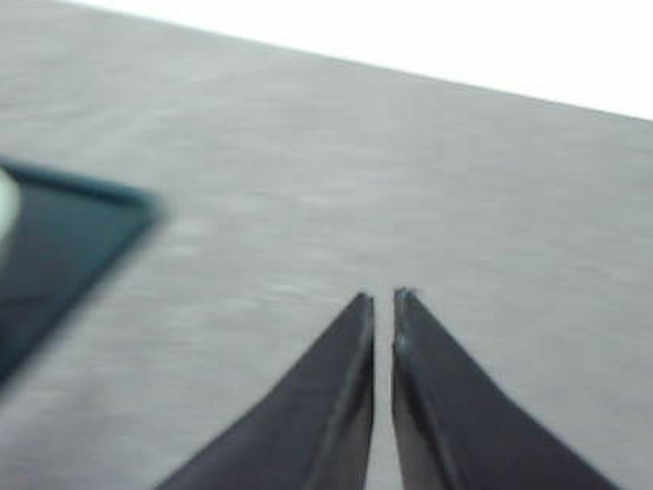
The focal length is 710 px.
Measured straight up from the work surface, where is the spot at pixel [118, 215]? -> 0.0 centimetres.
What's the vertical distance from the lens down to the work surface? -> 25.5 centimetres.
